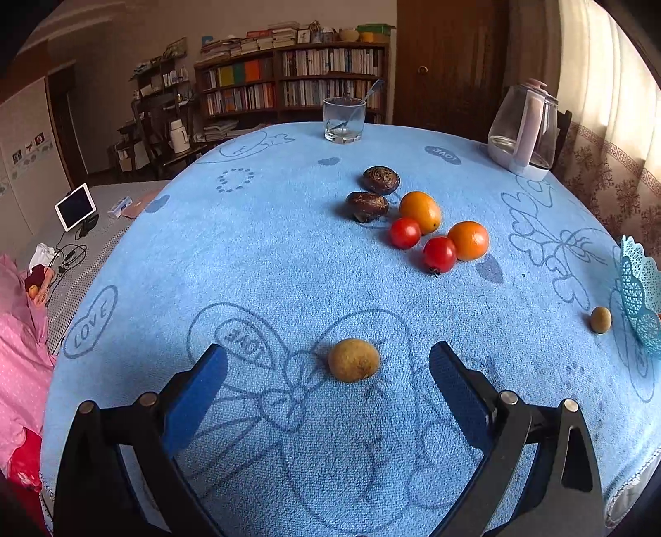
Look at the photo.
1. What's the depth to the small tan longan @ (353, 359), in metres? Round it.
0.12 m.
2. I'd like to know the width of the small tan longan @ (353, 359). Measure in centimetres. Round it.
3 cm.
